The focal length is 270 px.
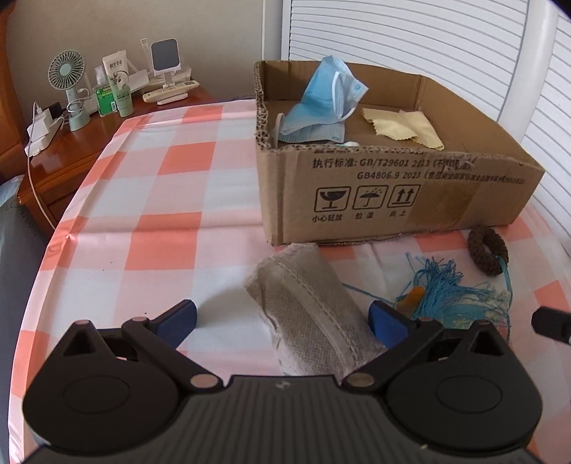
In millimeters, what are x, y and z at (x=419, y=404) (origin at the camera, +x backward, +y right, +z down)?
(-48, 32, 39)

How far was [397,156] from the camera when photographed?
0.13 metres

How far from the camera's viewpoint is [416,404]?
4.8 centimetres

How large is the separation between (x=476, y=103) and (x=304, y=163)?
445mm

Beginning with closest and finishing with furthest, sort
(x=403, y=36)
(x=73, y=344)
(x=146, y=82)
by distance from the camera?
(x=73, y=344) → (x=403, y=36) → (x=146, y=82)

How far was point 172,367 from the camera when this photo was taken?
0.06 metres

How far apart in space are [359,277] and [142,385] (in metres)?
0.15

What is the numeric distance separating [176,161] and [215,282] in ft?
0.51

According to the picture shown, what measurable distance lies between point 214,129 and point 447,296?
0.976ft

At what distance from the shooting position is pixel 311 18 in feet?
1.90

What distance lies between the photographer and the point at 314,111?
257 millimetres

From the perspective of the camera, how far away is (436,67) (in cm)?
37.0

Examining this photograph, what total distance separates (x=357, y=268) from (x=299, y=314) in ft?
0.21

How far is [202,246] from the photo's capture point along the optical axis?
7.28 inches

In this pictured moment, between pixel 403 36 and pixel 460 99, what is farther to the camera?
pixel 403 36

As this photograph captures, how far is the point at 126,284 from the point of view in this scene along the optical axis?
0.529ft

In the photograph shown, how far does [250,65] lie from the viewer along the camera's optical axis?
2.618ft

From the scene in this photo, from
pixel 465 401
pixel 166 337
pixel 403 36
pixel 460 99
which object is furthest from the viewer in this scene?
pixel 403 36

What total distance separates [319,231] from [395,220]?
5.5 centimetres

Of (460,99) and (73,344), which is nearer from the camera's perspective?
(73,344)

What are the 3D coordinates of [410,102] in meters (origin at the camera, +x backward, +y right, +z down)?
(-0.341, 0.201, -0.213)

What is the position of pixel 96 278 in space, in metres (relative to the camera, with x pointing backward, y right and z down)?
(-0.161, -0.138, 0.029)

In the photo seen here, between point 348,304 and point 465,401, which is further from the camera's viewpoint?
point 348,304
